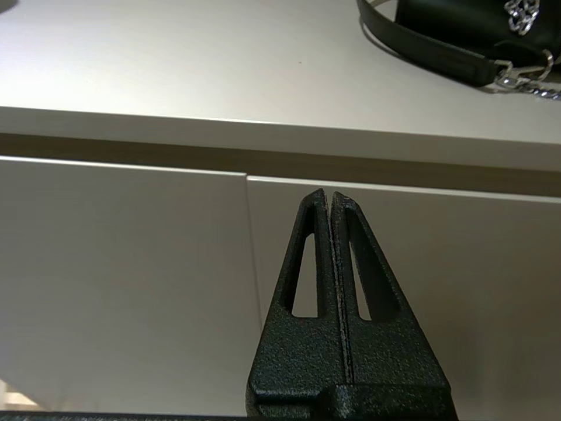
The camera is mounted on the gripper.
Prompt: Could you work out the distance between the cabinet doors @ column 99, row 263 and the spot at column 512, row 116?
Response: about 40.9 cm

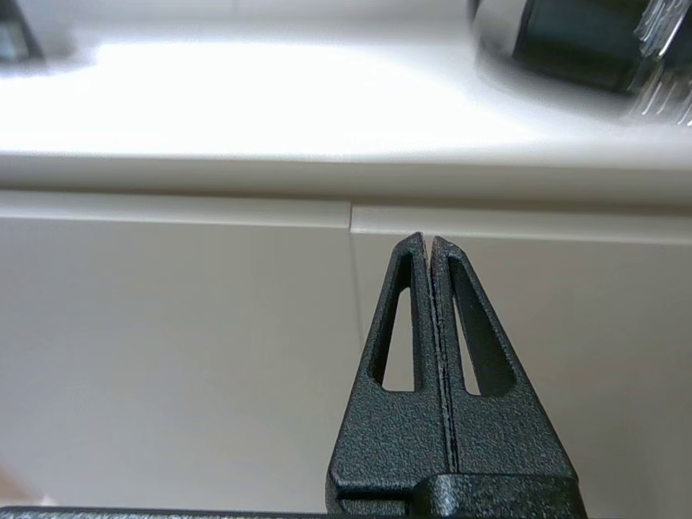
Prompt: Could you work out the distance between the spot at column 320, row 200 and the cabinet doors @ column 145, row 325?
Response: about 20.5 cm

